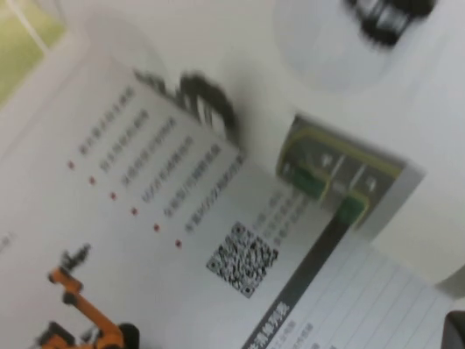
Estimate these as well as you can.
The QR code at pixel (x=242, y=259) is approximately 2.2 centimeters in width.
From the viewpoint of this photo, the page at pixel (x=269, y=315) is 21.9 centimeters away.
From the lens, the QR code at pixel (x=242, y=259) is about 22.5 centimeters away.
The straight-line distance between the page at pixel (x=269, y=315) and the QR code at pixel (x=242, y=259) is 2.6 centimeters.
